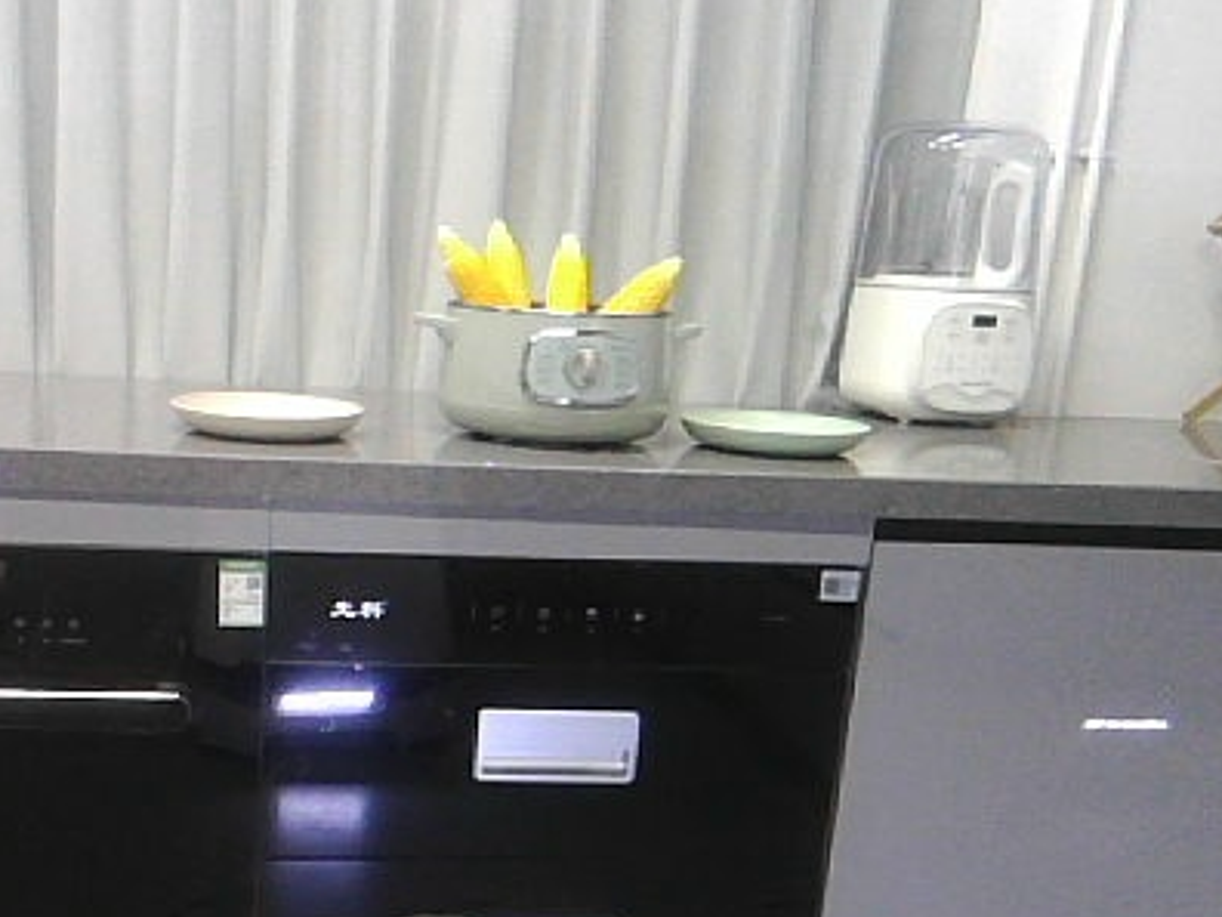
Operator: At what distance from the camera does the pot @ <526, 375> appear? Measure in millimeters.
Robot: 1501
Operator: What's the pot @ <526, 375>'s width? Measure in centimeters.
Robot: 12.6
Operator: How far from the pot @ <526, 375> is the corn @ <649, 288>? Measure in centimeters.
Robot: 20.7
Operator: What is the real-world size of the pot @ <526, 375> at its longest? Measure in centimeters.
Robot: 23.2
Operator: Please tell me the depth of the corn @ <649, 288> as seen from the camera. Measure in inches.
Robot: 63.4
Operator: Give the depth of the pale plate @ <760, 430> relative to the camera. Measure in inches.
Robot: 61.0
